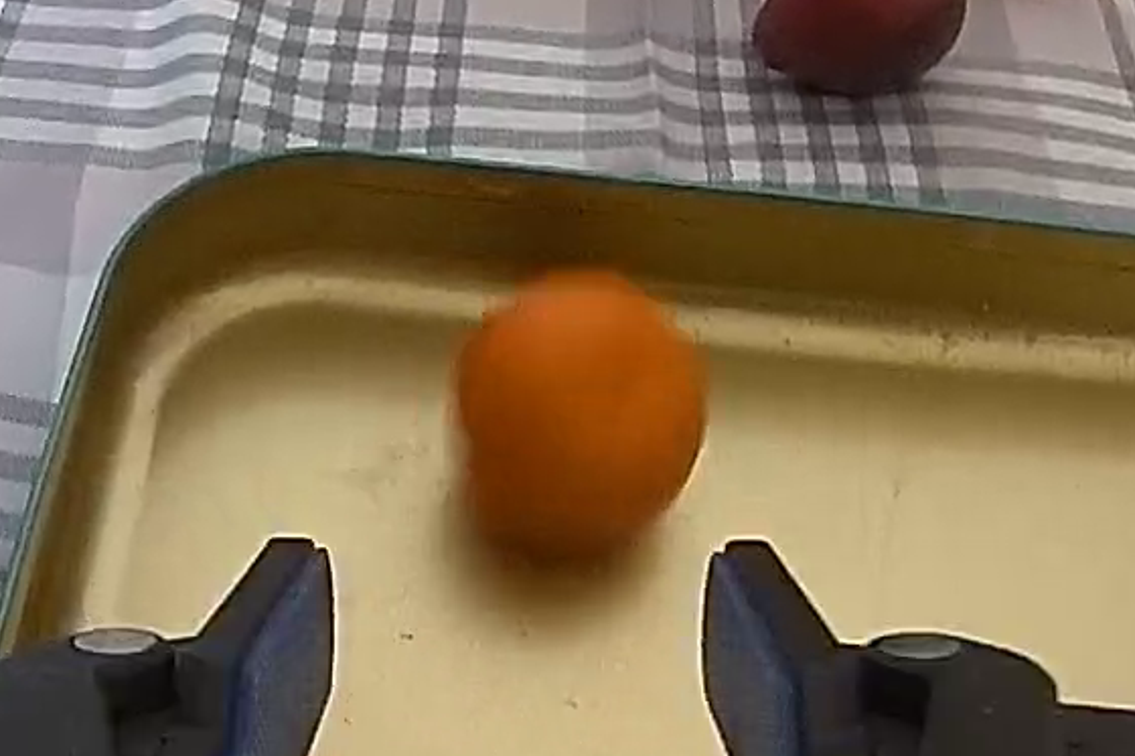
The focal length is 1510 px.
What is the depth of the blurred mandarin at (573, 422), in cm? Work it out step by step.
Actual size ≈ 4.0 cm
Edge pixels: (455, 422), (706, 422)
Apparent size = 706 - 455 = 251 px
Distance from the camera = focal length * actual size / apparent size = 1510 * 4.0 / 251 = 24.1 cm
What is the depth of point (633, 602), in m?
0.250
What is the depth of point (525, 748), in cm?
23.2
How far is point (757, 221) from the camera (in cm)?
27.8
